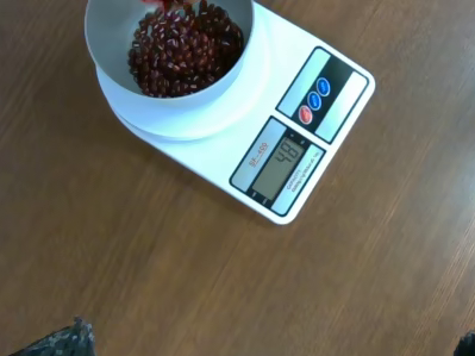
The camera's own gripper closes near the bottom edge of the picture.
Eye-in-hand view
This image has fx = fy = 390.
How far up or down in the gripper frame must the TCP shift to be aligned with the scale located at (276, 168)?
3.5 cm down.

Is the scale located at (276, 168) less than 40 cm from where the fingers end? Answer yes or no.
Yes.

